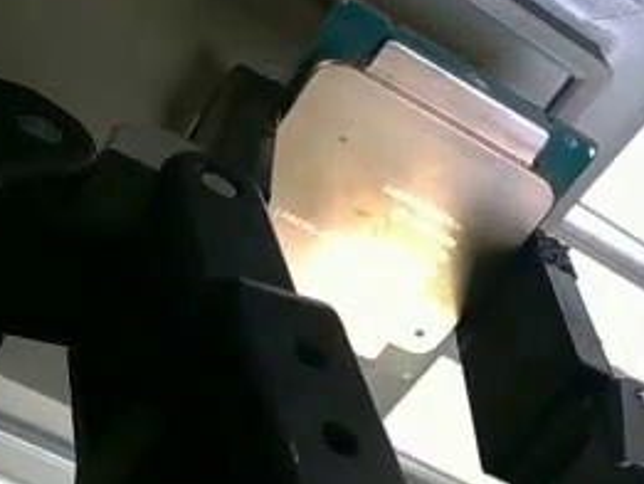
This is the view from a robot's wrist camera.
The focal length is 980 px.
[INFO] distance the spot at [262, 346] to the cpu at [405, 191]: 6.2 cm
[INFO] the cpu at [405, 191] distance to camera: 14.2 cm
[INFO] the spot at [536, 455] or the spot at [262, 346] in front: the spot at [262, 346]
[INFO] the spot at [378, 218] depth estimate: 14.4 cm
